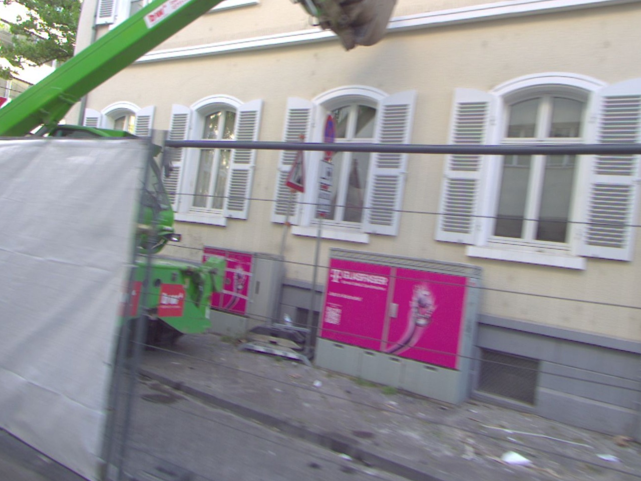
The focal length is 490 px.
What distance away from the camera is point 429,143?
6.91 m

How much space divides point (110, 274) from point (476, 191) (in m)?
4.98

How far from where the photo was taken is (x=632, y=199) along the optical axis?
5.46m

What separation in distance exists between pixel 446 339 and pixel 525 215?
6.28 feet

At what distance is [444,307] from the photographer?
583cm

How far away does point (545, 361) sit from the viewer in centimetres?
573

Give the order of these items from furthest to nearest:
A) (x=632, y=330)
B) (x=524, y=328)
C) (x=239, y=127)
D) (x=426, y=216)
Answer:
(x=239, y=127), (x=426, y=216), (x=524, y=328), (x=632, y=330)

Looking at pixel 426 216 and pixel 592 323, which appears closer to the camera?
pixel 592 323

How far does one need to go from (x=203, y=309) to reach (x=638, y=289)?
5.26 metres

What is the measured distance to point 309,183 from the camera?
7949mm

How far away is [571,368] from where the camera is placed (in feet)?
18.4

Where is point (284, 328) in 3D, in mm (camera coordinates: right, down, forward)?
(-560, 1336, 7756)

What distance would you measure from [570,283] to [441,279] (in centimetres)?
151

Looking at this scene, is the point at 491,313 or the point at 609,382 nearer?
the point at 609,382

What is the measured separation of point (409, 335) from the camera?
19.8 ft

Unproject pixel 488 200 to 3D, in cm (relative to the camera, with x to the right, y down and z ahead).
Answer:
(220, -51, 639)

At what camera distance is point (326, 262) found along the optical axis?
763 cm

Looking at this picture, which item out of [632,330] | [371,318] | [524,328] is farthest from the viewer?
[371,318]

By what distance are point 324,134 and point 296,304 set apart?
8.84ft

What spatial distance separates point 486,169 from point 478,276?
1.41 metres

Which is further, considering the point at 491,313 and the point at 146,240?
the point at 491,313

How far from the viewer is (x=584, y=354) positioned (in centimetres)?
554

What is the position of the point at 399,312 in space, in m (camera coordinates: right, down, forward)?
(0.99, 0.87, 6.15)
